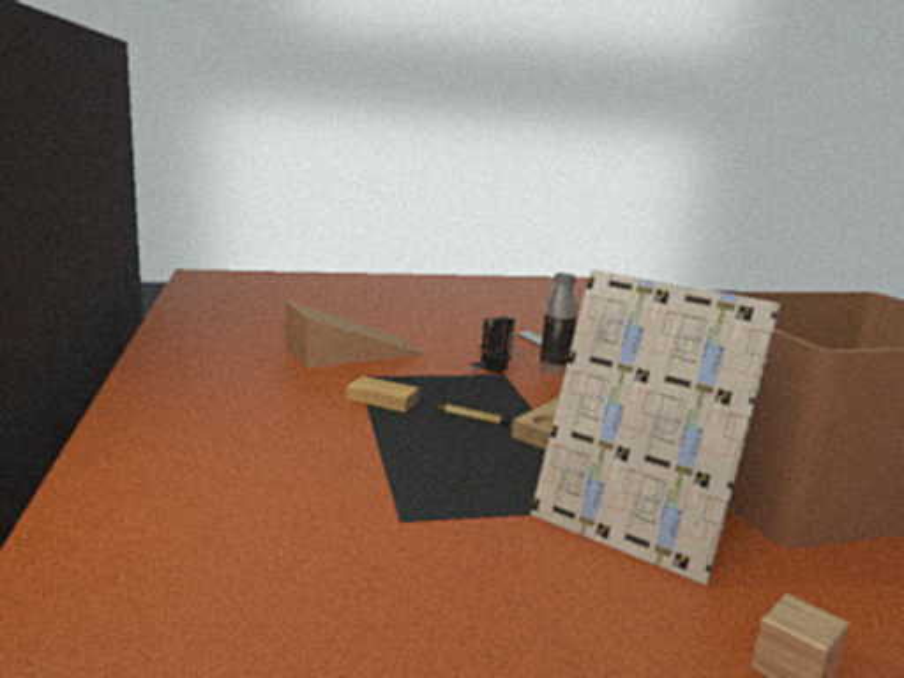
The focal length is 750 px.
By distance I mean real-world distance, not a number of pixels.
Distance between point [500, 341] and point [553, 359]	9 centimeters
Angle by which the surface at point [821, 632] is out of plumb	90 deg
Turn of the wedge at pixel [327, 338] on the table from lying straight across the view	29 deg
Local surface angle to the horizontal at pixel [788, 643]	89 deg
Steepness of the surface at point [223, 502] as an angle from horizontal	0 deg
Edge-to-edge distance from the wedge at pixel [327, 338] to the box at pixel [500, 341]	8 centimeters
